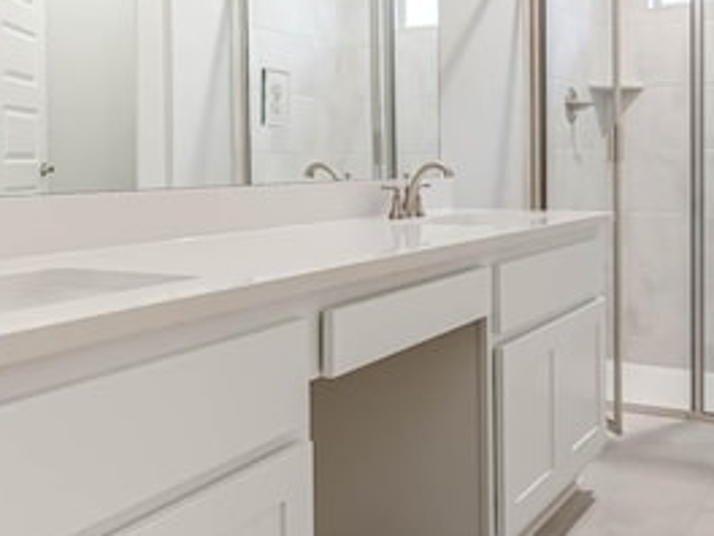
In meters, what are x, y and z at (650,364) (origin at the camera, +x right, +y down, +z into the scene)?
(1.16, 0.38, 3.22)

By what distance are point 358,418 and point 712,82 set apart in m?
1.97

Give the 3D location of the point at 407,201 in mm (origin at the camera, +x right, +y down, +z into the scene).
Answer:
(134, -175, 2127)

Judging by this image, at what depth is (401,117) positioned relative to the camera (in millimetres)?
2217

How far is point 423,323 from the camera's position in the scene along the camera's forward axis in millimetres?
1415

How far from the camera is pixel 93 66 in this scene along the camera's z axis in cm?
146

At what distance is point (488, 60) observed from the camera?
2.55 m

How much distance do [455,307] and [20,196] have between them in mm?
727

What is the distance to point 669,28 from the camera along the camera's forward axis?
3.03 m

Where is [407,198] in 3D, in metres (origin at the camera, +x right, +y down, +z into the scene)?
(0.13, -0.18, 2.13)

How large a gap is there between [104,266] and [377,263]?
0.40m

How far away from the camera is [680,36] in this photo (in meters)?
3.00

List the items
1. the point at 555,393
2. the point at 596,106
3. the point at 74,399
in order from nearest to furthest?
the point at 74,399
the point at 555,393
the point at 596,106

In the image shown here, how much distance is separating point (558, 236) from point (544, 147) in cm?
105

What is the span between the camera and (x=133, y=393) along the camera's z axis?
3.03 ft

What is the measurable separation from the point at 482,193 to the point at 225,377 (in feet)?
5.51

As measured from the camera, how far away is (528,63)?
2.82 m

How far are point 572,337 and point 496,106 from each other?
95 cm

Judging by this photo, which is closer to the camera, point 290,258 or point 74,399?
point 74,399

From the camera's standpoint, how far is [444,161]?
2.37 metres

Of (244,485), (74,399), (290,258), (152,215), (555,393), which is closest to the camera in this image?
(74,399)

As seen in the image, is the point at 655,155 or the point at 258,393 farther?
the point at 655,155

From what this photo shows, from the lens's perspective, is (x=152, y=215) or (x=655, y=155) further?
(x=655, y=155)
